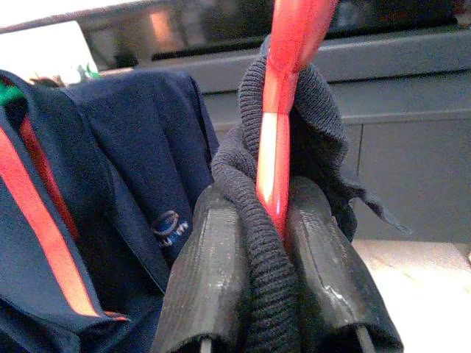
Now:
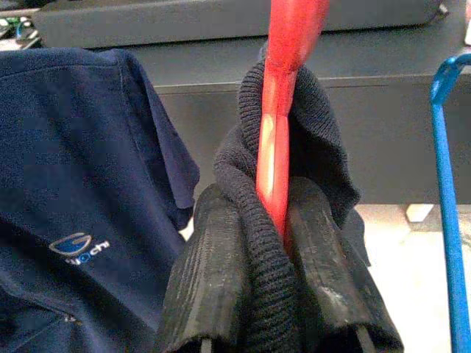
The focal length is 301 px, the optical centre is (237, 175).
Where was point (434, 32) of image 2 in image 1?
out of view
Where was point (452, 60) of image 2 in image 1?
out of view
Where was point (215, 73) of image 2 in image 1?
hidden
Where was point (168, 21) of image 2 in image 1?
[239, 73]
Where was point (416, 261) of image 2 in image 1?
out of view
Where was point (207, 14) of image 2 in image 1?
hidden
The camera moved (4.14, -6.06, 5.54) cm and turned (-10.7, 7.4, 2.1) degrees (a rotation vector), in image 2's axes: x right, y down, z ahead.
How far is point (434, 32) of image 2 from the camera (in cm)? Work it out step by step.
In image 1: out of view, so can't triangulate
Depth by eye ≈ 52.1 cm
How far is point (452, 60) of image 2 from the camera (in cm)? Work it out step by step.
In image 1: out of view, so can't triangulate
Depth by eye ≈ 17.3 cm
